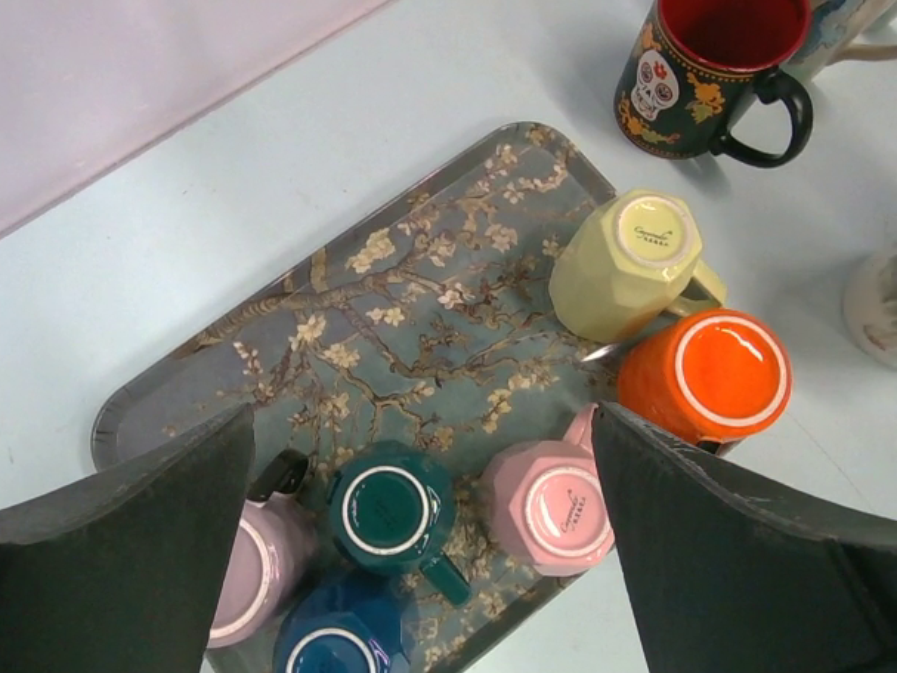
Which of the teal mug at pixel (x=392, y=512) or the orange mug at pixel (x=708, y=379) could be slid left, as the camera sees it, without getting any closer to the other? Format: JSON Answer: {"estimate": "the teal mug"}
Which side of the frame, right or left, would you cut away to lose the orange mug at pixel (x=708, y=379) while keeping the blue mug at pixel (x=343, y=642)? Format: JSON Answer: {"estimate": "right"}
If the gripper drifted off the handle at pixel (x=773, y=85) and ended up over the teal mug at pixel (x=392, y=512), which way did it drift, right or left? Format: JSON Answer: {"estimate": "left"}
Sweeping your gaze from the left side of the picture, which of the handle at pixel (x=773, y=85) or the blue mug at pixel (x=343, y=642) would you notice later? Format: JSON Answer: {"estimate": "the handle"}
